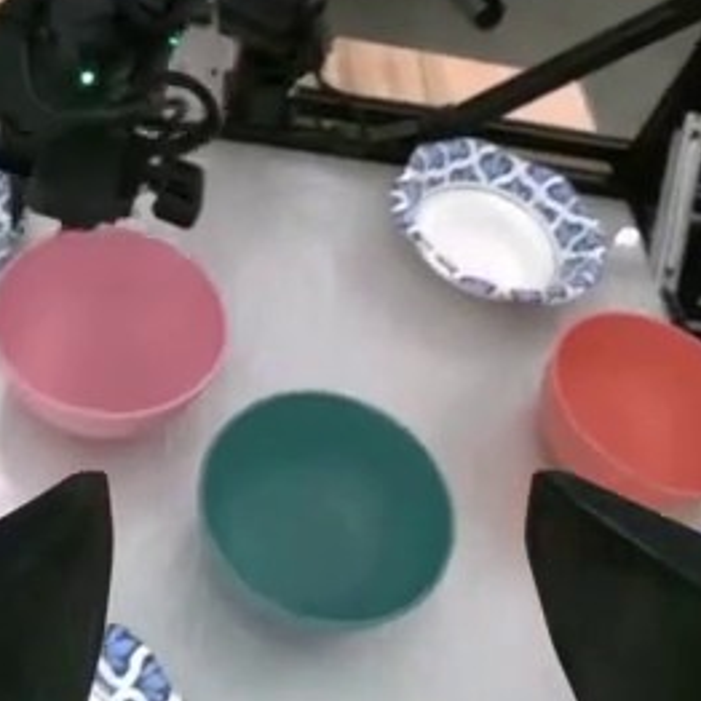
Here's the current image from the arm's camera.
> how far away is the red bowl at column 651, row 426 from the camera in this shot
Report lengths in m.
0.660
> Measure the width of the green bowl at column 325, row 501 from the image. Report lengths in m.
0.150
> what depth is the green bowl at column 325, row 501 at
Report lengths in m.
0.565
